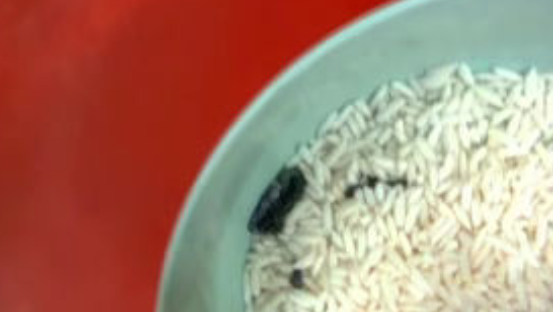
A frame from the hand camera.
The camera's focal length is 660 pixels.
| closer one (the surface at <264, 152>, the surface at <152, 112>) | The surface at <264, 152> |
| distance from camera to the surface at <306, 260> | 14.4 cm |
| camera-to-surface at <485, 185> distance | 14.1 cm |
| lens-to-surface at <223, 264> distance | 13.8 cm |
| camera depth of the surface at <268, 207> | 14.3 cm |
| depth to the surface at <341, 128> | 14.2 cm |
